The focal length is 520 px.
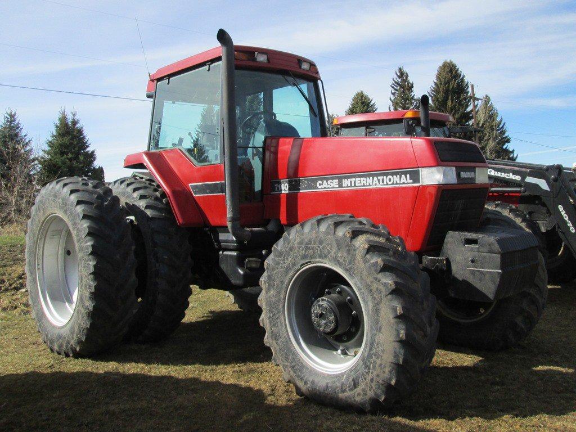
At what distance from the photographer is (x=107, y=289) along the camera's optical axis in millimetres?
4348

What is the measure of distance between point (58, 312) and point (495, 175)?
6077mm

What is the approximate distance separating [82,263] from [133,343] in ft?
3.30

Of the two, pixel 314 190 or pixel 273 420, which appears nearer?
pixel 273 420

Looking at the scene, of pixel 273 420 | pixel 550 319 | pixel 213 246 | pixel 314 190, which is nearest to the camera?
pixel 273 420

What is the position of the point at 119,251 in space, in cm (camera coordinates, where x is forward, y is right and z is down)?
(441, -143, 30)

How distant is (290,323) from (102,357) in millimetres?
1948

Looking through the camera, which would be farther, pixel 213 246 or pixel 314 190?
pixel 213 246

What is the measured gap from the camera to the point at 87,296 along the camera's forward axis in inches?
172

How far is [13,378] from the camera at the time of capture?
13.4ft

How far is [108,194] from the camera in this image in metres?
4.66

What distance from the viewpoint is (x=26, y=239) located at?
5273mm

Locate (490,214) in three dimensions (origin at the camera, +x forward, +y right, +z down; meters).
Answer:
(4.47, 1.74, -0.02)

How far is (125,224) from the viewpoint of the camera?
451 cm

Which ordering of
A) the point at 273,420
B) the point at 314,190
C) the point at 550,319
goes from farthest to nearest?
the point at 550,319
the point at 314,190
the point at 273,420

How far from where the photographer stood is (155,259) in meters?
4.71

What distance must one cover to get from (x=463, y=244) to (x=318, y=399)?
1.46 m

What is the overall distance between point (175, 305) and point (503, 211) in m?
4.12

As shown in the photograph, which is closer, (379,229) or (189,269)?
(379,229)

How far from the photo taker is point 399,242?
3301 mm

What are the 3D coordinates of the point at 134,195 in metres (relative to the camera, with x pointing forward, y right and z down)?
(5.00, -1.48, -0.20)

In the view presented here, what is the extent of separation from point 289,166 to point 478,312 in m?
2.20

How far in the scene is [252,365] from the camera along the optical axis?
4340 mm
